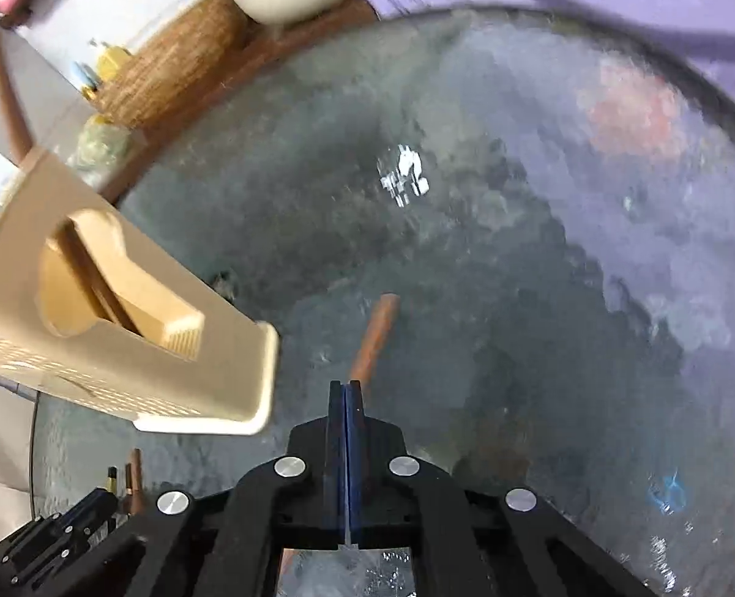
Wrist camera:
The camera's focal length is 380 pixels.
<question>Would you say the long brown chopstick @ <373, 340> is behind the spot at <355, 442>, depth-wise, from the camera's view? Return a boolean.</question>
<answer>True</answer>
<question>the camera and the spot at <557, 425> less than 18 centimetres apart? Return a boolean.</question>
<answer>True</answer>
<question>Depth-wise, which is further back, the spot at <270, 163> or the spot at <93, 122>?</question>
<answer>spot at <93, 122></answer>
<question>Report the depth value at the spot at <296, 348>. Use centimetres.</question>
<answer>19.9</answer>
